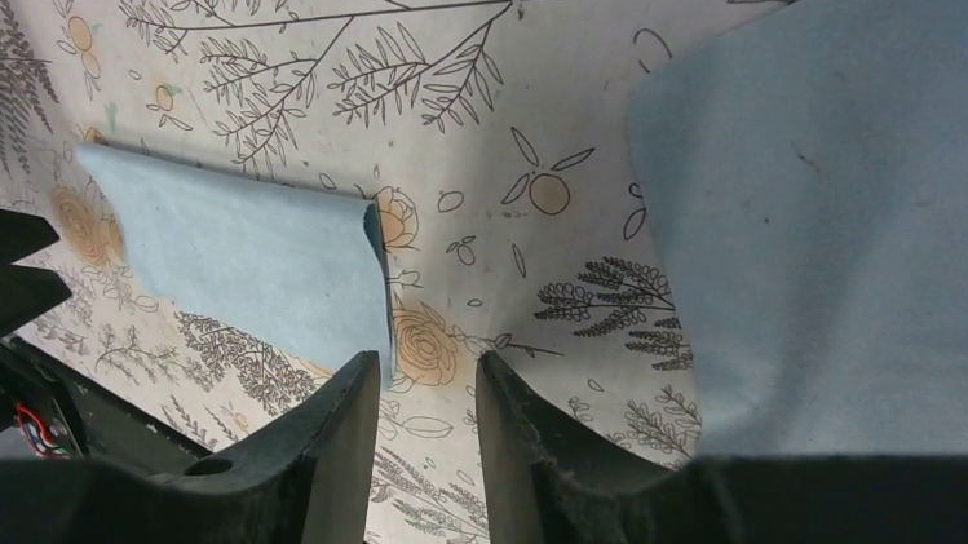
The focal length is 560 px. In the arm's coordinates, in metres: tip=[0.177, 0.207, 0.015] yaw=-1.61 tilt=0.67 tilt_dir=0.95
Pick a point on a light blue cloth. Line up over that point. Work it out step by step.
Light blue cloth: pixel (801, 123)
Going straight down, the gripper lands at: (448, 340)
Error right in the picture ≈ 0.068 m
Error up in the picture ≈ 0.069 m
Picture right, in the arm's axes = (cos(yaw), sin(yaw)) = (cos(-1.61), sin(-1.61)) = (-0.039, -0.999)
Picture up, in the arm's axes = (-sin(yaw), cos(yaw)) = (0.999, -0.039)
Move = error right × picture right + error up × picture up = 0.068 × (-0.039, -0.999) + 0.069 × (0.999, -0.039) = (0.066, -0.071) m
Goal = tip + move = (0.177, 0.207) + (0.066, -0.071) = (0.243, 0.136) m
Length of the move = √(0.066² + (-0.071)²) = 0.097 m
Already lined up (within 0.02 m)? 0.097 ≥ 0.02, so no
